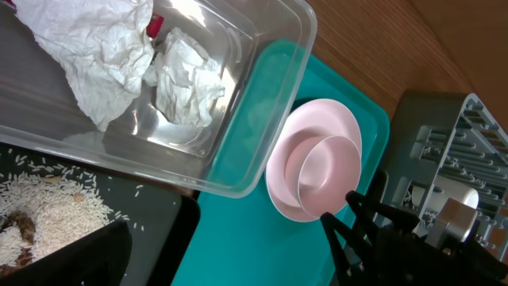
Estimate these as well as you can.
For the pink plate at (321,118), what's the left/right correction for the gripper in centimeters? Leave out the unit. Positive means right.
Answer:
+10.4
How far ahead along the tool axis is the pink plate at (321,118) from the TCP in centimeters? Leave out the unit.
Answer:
30.2
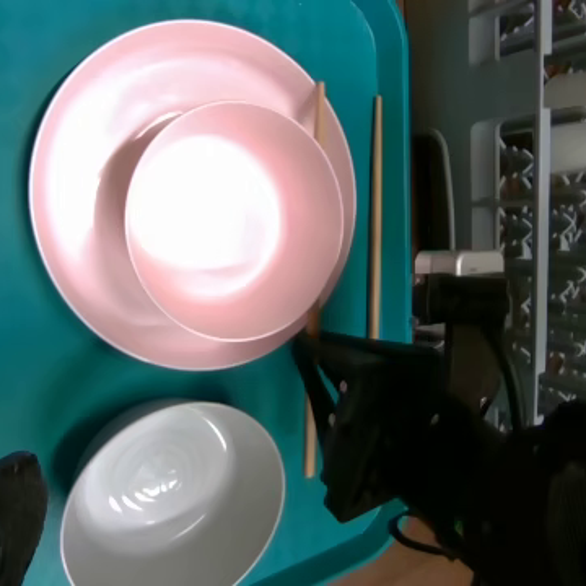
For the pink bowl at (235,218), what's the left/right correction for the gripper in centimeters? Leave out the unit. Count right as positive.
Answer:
-3.8
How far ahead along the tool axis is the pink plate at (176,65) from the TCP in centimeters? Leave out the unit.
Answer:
23.3
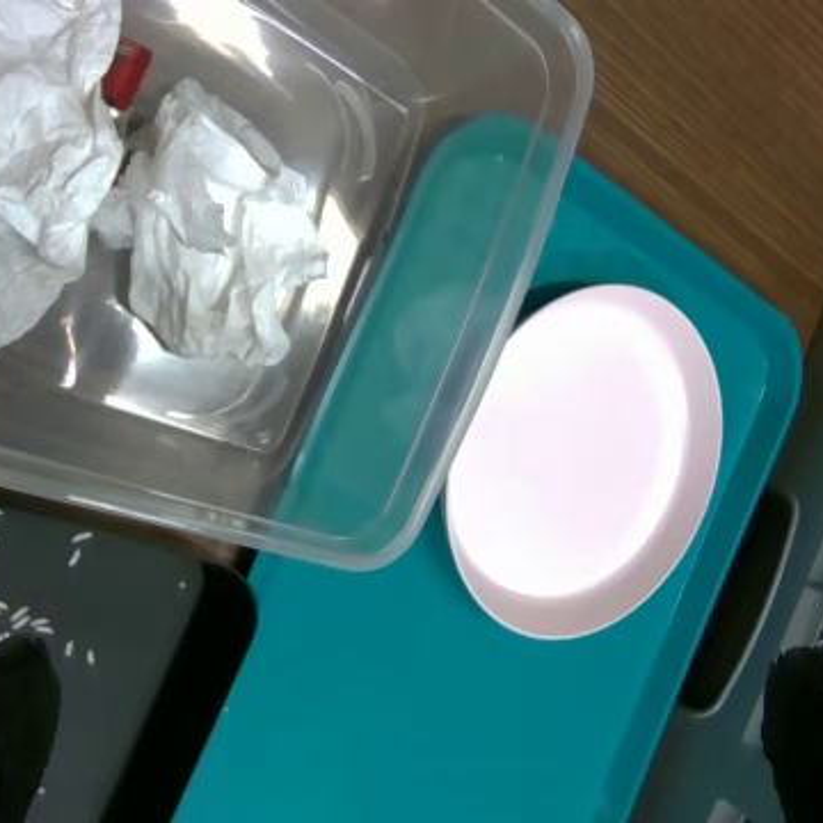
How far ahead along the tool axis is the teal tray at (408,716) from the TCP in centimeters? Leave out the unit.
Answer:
20.1
